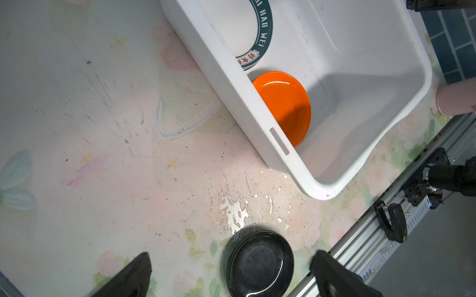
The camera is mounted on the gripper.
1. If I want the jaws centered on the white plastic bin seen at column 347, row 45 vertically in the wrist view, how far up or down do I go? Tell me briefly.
Moving 5.3 inches up aligns it.
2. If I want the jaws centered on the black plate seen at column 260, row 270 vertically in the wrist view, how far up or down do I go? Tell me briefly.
Moving 10.3 inches down aligns it.
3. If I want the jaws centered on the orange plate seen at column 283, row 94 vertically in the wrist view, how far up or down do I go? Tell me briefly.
Moving 2.0 inches up aligns it.
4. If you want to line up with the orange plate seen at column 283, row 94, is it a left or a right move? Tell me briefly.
I'd say right.
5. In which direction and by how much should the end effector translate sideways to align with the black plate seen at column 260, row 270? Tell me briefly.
I'd say 2.5 inches to the right.
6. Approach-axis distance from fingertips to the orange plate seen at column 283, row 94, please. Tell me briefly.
Still 12.1 inches.
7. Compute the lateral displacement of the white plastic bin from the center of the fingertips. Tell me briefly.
For the white plastic bin: 9.6 inches to the right.
